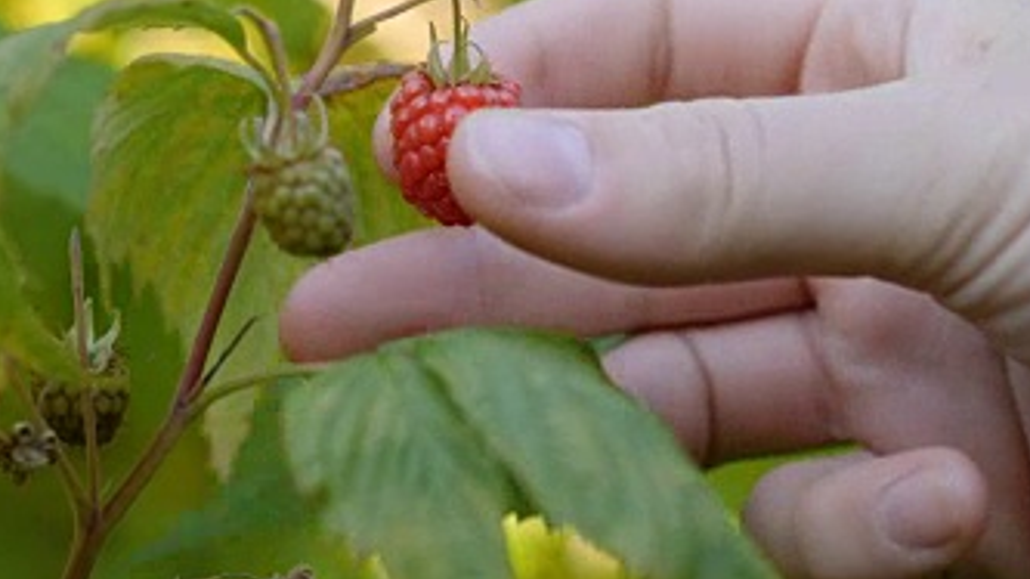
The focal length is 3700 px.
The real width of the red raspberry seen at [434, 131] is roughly 1.5 cm.
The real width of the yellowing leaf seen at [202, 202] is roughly 3.7 cm.
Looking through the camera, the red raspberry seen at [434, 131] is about 45.4 cm away.
